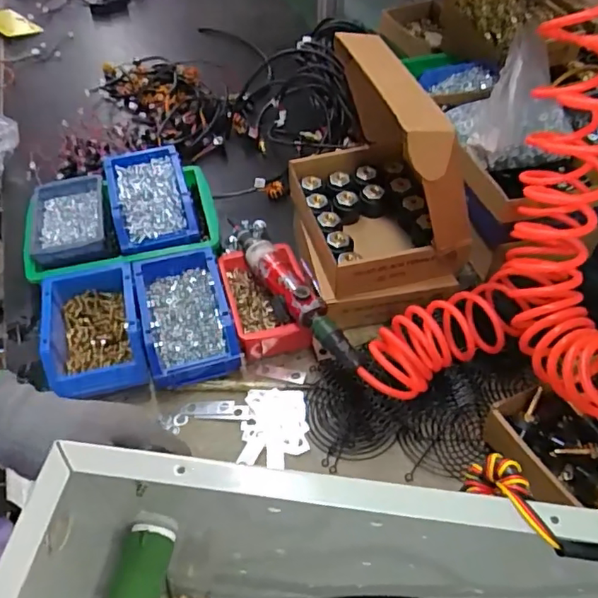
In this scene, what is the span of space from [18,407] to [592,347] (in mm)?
435

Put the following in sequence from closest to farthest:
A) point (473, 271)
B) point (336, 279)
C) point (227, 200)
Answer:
point (336, 279), point (473, 271), point (227, 200)

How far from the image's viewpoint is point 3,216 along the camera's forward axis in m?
0.836

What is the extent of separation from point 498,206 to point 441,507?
0.488 m

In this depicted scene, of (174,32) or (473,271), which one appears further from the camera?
(174,32)

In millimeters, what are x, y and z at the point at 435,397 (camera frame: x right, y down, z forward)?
(152, 110, 610)

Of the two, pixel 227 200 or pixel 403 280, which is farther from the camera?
pixel 227 200

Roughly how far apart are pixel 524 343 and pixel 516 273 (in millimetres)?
95

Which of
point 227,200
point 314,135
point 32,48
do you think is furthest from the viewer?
point 32,48

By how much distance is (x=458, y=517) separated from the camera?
237mm

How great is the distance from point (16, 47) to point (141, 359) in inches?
38.54

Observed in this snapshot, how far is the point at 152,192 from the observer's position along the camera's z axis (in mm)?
733

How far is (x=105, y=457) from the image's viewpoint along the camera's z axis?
25.8 cm

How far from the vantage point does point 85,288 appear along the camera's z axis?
2.219 ft

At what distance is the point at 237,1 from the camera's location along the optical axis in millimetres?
1363

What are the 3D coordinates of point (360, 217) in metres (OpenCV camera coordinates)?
(0.085, -0.112, 0.753)

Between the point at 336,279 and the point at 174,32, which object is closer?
the point at 336,279

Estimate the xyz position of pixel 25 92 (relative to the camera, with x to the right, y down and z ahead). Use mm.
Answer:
(-561, -423, 1122)

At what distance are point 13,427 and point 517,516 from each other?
0.281 meters

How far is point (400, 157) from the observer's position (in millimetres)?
769

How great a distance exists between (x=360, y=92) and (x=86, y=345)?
1.520 ft

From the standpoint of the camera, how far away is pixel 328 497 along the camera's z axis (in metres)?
0.243

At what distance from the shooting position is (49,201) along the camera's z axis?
758 mm
